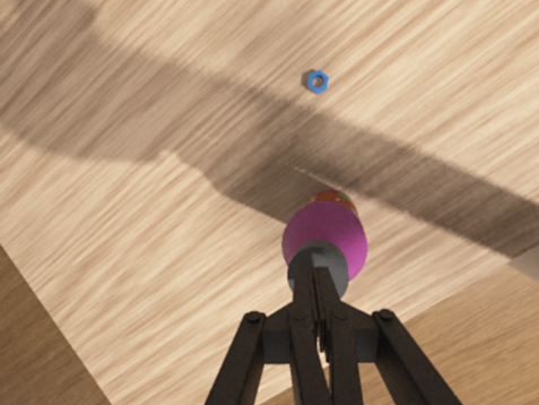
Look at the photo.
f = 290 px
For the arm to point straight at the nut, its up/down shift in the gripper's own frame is 9.5 centimetres up.
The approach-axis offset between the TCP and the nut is 19.8 centimetres.
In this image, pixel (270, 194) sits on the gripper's left.
